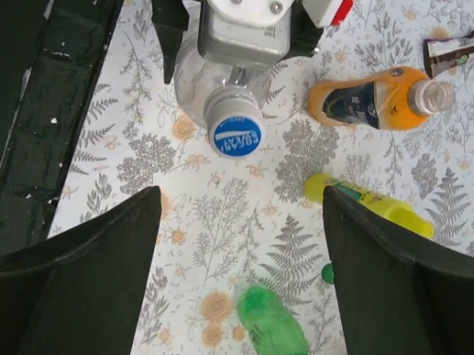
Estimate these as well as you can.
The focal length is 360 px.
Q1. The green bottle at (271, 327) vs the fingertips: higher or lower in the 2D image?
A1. lower

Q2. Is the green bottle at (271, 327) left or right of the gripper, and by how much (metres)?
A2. right by 0.034 m

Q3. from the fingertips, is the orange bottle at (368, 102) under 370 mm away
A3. yes

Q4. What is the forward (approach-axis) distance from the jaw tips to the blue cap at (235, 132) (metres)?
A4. 0.042 m

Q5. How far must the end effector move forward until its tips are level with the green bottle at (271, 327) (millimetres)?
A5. 28 mm

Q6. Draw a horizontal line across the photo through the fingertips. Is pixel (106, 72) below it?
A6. no

